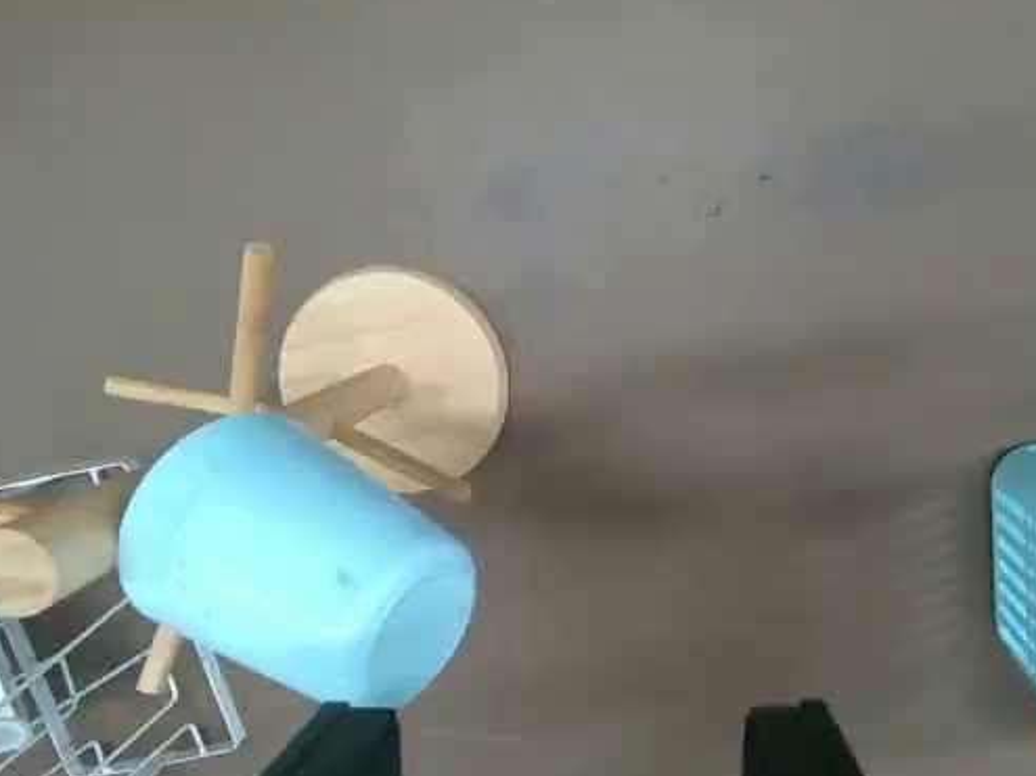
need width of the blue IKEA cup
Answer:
about 0.066 meters
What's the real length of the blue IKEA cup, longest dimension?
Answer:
about 0.103 meters
